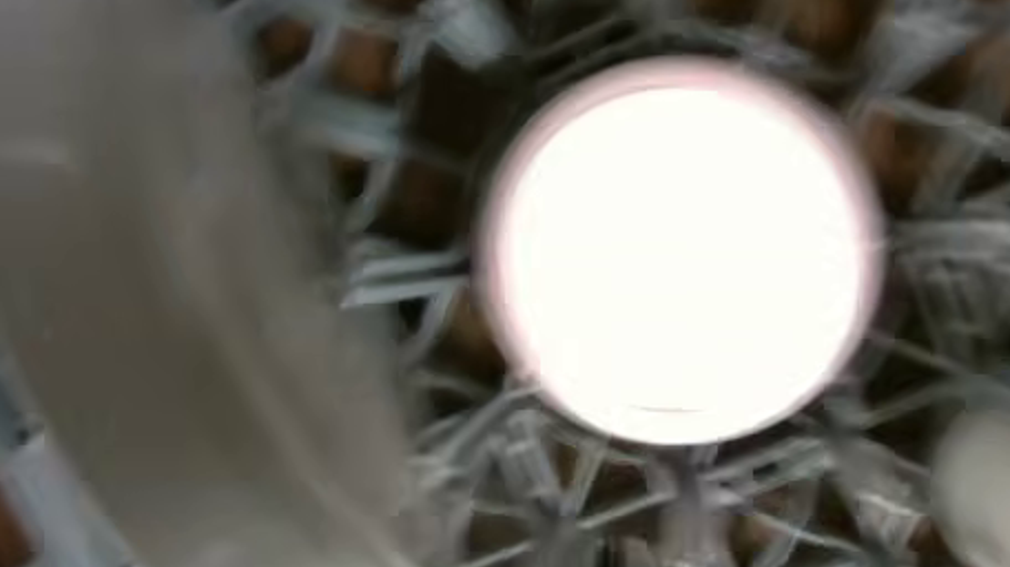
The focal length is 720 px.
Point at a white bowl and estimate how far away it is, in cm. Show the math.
Position in the image: (678, 246)
Edges: (679, 58), (679, 444)
Size in pixels = 444 - 58 = 386 px
Actual size ≈ 10.4 cm
Depth = focal length · actual size / size in pixels = 720 · 10.4 / 386 = 19.4 cm
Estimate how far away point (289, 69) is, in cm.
27.6
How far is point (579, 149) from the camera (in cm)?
19.0
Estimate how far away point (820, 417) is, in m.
0.268
